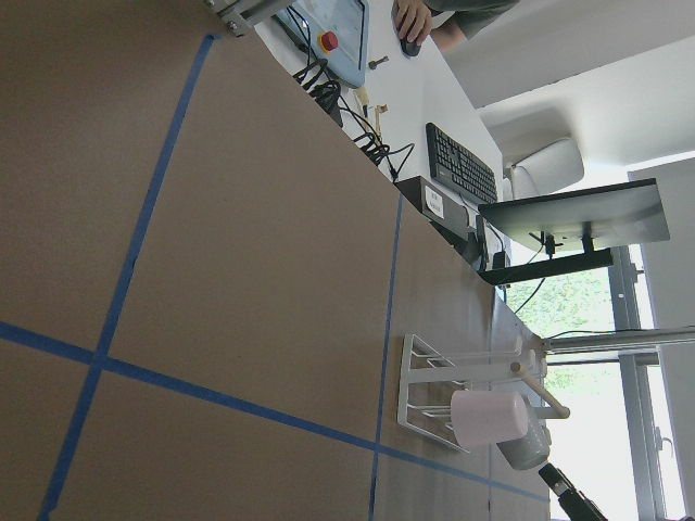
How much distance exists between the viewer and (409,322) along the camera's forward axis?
0.78m

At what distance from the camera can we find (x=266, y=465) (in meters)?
0.49

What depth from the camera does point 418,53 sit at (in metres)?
1.22

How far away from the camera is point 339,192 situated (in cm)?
67.8

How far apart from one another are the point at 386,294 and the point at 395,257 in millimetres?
72

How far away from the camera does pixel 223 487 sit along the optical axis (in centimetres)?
44.4

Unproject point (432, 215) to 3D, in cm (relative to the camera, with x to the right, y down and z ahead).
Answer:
(16.9, -9.6, 101.0)

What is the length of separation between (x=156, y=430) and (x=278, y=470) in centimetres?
15.0

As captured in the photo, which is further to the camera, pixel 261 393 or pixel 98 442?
pixel 261 393

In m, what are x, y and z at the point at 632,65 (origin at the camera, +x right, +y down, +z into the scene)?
(1.153, -0.802, 2.039)

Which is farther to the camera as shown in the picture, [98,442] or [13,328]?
[98,442]

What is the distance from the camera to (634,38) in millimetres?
2014

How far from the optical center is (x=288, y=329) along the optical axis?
0.55 metres

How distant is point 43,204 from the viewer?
35.8 cm

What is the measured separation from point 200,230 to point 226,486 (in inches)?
9.13

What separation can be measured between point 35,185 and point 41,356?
120 mm

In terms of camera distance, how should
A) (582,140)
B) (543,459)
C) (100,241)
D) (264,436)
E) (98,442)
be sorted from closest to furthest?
(98,442), (100,241), (264,436), (543,459), (582,140)

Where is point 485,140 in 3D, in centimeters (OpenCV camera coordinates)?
(44.3, -39.5, 162.3)

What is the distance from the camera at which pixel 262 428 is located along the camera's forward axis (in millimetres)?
494

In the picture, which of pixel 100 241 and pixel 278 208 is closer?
pixel 100 241

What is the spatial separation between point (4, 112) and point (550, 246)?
115.6cm

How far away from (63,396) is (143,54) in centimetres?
29.7

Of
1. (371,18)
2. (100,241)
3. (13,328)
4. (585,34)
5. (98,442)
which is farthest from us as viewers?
(585,34)
